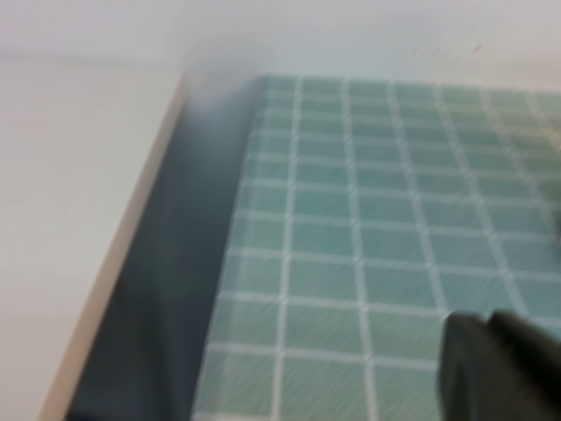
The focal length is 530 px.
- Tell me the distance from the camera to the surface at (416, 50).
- 22.6 inches.
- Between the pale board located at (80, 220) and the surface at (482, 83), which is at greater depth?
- The surface at (482, 83).
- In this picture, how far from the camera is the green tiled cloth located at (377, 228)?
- 15.7 inches.
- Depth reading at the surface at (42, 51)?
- 24.2 inches.
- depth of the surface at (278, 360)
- 11.8 inches.
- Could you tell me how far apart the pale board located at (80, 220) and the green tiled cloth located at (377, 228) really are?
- 8.8 inches.
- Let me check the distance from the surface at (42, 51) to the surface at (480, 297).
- 21.3 inches.
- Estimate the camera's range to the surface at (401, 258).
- 14.7 inches.
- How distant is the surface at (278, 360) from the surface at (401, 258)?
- 4.9 inches.
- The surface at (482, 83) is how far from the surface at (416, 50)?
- 3.4 inches.
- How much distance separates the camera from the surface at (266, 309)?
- 13.0 inches.
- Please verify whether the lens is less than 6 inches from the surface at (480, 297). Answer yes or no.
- No.
